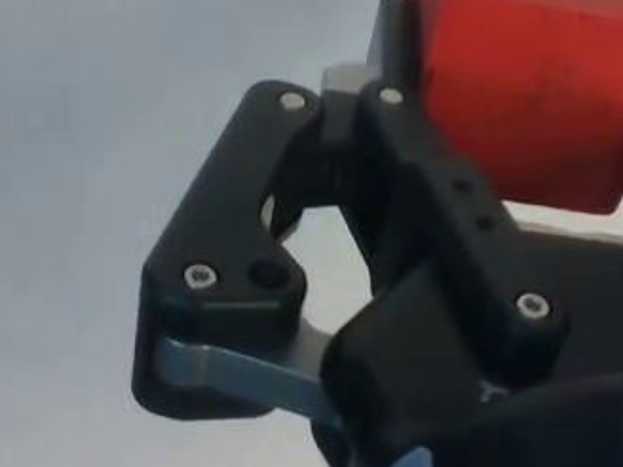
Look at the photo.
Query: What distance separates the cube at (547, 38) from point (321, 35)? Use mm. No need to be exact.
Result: approx 180 millimetres
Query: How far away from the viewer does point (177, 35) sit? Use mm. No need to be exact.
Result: Point (177, 35) sits about 364 millimetres away.
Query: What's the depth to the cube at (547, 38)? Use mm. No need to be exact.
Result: It's roughly 191 millimetres from the lens.
